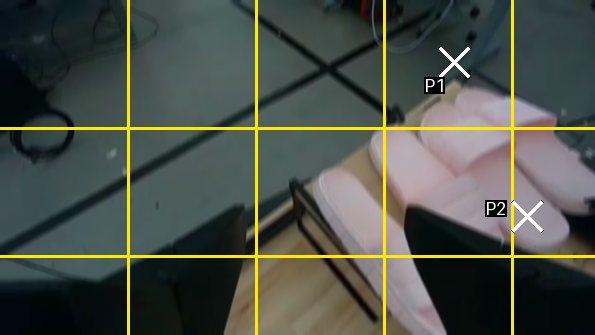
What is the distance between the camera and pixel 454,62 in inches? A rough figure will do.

Approx. 86 inches

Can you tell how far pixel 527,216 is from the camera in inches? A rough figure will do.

Approx. 16 inches

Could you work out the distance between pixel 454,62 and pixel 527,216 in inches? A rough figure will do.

Approx. 85 inches

